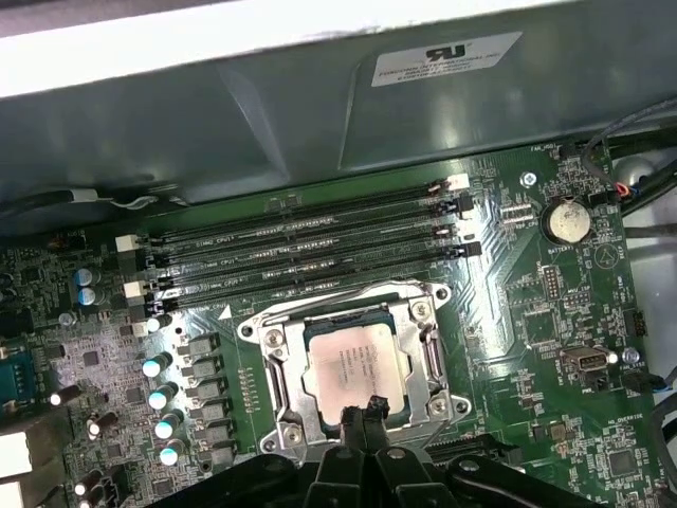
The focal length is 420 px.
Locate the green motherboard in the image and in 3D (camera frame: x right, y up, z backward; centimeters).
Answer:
[529, 319], at (9.4, -2.9, -20.5)

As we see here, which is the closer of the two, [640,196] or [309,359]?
[309,359]

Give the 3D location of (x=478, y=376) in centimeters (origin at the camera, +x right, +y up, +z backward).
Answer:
(6.9, -5.7, -20.4)

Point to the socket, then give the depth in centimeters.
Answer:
[354,370], 19.4 centimeters

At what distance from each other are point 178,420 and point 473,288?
0.508 feet

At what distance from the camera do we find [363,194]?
20.0 cm

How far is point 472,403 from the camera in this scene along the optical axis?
0.670ft

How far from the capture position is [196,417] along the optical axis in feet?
0.650

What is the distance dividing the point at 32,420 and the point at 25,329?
0.135ft

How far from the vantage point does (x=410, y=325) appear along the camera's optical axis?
196mm

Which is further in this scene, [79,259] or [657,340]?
[657,340]

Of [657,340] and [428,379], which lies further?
[657,340]

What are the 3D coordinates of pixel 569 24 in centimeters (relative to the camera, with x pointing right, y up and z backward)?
(4.8, 4.8, -8.5)

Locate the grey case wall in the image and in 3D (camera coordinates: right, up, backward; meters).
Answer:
(318,118), at (-0.005, 0.039, -0.115)

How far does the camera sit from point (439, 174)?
20.1cm

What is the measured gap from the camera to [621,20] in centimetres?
8.8

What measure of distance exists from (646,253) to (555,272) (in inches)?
2.45

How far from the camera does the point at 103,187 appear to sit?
0.498ft

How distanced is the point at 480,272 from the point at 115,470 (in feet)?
0.647

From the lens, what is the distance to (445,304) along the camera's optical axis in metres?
0.203
